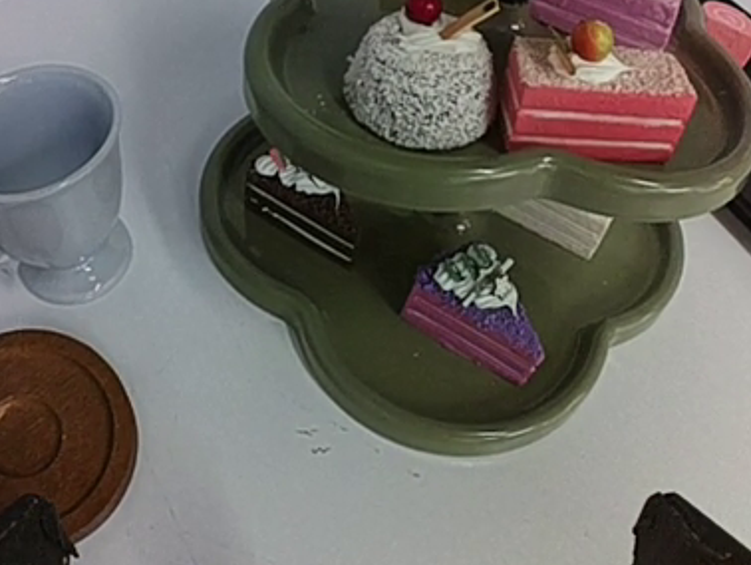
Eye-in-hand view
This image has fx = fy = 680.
1. Which way must the camera pan, left or right, for the white cup to leave the frame without ever passing the middle?
right
2. Imagine wiping the image blank with a sideways stroke beginning at the right border. Does the white cup vanish ahead of the centre point?
no
